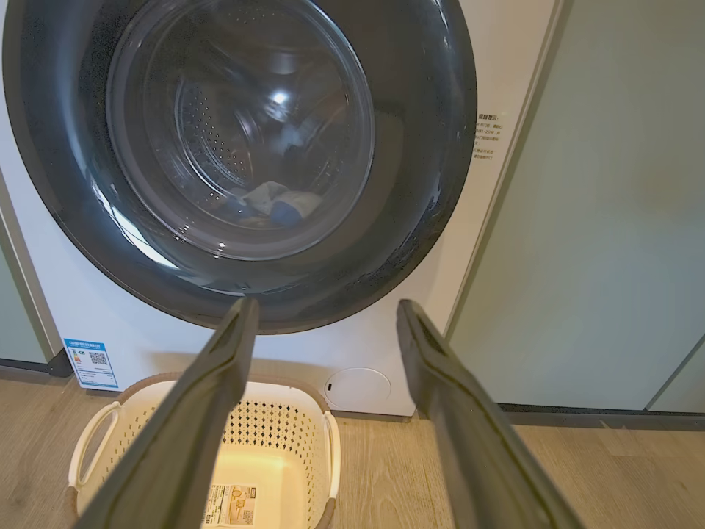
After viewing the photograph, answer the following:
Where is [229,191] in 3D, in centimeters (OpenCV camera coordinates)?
(-15.5, -9.2, 44.4)

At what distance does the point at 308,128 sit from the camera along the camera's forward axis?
1.302 ft

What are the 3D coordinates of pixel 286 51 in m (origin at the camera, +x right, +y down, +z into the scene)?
(-0.066, -0.214, 0.353)

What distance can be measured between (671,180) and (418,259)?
31.8 cm

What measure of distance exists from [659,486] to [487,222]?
61.6cm

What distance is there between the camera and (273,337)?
546 millimetres

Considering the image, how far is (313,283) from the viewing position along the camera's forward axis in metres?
0.45

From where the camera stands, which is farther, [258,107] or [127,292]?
[127,292]

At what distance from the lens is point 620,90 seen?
0.38 meters

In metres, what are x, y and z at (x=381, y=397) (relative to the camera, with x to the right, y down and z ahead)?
(0.049, 0.228, 0.630)

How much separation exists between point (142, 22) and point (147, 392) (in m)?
0.47

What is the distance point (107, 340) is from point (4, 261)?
180 mm

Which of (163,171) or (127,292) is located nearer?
(163,171)

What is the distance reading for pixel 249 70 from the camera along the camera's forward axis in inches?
14.50

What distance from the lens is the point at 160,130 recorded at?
40.4 centimetres

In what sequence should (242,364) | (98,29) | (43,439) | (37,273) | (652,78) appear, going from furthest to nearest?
(43,439) → (37,273) → (652,78) → (98,29) → (242,364)

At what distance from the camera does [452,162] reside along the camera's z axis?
0.37 m

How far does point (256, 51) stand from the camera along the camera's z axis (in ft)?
1.17

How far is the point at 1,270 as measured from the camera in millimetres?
467

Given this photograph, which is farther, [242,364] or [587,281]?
[587,281]

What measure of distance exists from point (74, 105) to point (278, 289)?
30.4 centimetres

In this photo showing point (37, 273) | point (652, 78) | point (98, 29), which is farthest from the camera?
point (37, 273)

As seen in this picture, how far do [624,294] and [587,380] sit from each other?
18.4cm
